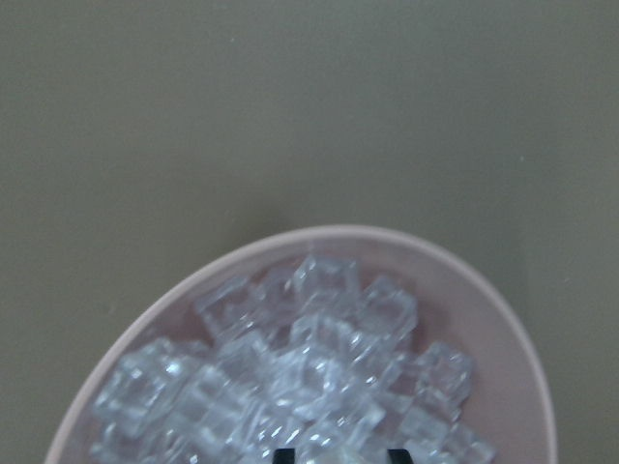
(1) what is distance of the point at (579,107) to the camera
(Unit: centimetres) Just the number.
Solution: 38.0
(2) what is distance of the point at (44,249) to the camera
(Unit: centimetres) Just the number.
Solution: 25.3
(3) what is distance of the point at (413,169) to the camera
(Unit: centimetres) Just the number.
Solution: 32.9
